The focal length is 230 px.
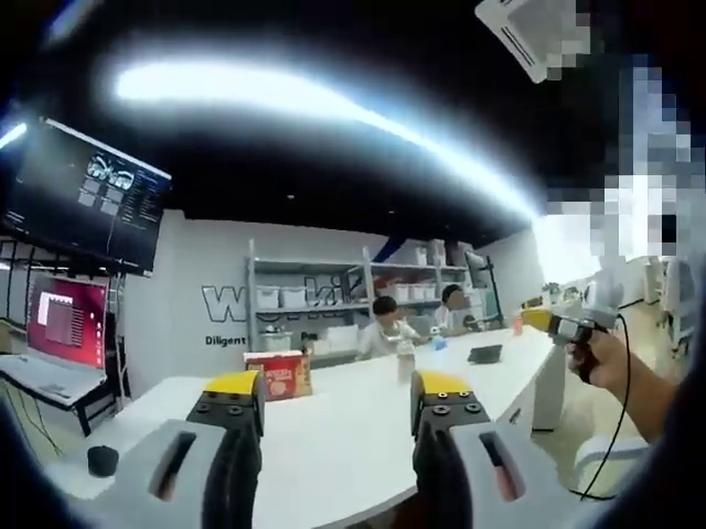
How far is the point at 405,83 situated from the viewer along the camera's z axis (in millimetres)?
1447

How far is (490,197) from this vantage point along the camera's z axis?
342.9cm

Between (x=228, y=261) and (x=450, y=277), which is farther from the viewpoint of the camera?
(x=450, y=277)

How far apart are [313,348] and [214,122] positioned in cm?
254.0

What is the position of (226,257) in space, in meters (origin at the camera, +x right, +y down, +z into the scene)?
(-1.568, -0.129, 2.789)

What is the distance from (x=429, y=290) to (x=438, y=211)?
1.370 m

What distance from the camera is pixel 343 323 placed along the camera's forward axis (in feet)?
11.054

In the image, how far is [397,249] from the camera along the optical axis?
4.341 m

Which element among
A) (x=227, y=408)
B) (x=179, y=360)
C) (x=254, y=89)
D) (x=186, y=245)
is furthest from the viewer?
(x=186, y=245)

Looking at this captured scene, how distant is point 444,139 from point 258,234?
2.666 m

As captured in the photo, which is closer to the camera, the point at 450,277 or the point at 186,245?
the point at 186,245

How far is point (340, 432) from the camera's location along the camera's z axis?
1.470 feet

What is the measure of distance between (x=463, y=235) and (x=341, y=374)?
4696 millimetres

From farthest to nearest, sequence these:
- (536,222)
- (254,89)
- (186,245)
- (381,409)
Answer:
(536,222) → (186,245) → (254,89) → (381,409)

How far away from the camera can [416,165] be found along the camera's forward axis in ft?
8.590

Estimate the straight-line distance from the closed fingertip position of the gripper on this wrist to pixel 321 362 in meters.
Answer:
2.786

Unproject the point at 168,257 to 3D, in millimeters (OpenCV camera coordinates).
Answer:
(-2129, -117, 2203)

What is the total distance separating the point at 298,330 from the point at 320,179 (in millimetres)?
1956

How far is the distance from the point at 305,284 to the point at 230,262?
108.4 cm

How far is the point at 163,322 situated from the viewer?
200.7 cm

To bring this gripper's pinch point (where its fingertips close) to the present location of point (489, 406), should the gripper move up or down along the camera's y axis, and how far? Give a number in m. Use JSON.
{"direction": "down", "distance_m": 0.286}

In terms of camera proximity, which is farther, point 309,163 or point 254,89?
point 309,163

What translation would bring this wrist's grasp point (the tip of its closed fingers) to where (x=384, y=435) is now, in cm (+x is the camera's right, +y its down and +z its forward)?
(8.5, 31.4, 27.9)

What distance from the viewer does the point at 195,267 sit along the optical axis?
8.317 ft

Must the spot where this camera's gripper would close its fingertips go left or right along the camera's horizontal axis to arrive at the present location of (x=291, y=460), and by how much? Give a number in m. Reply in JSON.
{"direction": "left", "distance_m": 0.101}

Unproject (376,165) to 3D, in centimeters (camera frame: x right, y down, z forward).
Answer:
(35.9, -119.1, 255.3)

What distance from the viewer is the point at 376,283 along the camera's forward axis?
3817 mm
